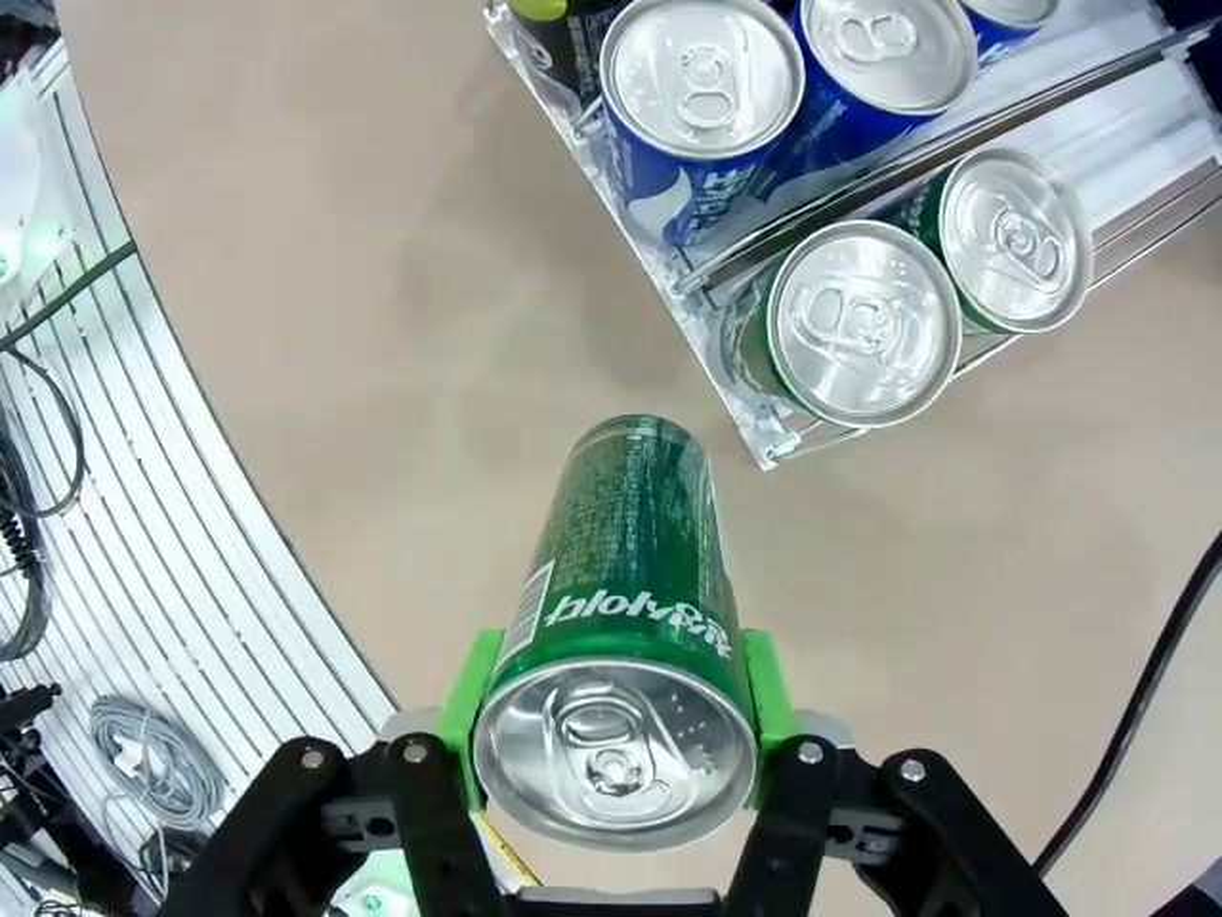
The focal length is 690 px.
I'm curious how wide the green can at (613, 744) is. 43 millimetres
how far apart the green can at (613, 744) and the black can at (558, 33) 205 millimetres
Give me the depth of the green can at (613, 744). 107 millimetres
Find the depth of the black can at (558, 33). 190 millimetres
